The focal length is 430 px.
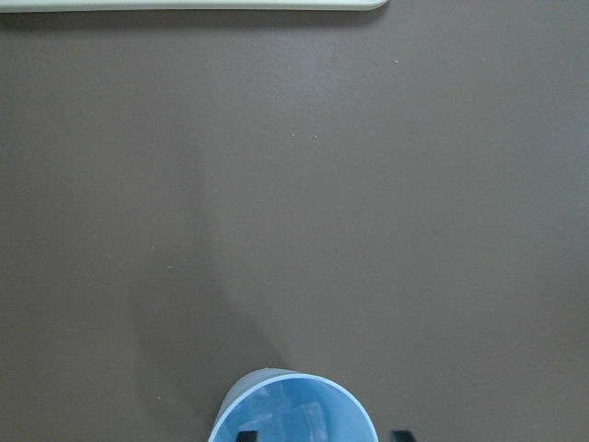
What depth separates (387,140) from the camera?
30.6 centimetres

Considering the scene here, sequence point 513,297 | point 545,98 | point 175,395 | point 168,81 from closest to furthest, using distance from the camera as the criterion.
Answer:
point 175,395 < point 168,81 < point 513,297 < point 545,98

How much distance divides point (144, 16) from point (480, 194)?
26.5 cm

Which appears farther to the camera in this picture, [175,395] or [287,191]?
[287,191]

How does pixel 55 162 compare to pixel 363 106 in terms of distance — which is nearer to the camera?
pixel 55 162

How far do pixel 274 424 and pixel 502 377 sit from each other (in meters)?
0.16

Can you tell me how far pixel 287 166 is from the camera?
0.944 feet

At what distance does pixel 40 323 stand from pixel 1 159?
99mm

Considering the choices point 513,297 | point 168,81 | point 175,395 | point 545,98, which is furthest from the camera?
point 545,98

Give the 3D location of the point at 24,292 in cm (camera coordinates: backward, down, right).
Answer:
(-24.4, 3.9, -15.4)

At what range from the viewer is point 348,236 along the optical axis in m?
0.29

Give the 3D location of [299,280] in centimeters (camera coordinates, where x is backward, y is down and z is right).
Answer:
(-27.7, 3.7, 0.3)

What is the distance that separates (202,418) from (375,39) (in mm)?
284

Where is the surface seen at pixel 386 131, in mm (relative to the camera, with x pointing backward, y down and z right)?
(-307, -66, 66)

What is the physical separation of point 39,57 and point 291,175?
17.4 centimetres

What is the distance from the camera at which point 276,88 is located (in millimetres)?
295

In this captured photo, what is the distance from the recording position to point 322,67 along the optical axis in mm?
305

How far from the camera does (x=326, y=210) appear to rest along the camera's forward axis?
28.8cm

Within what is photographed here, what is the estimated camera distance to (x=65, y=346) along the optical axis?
0.24 m

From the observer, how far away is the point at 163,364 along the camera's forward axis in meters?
0.25

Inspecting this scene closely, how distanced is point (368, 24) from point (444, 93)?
7.7 centimetres

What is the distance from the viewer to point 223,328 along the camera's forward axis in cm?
26.2
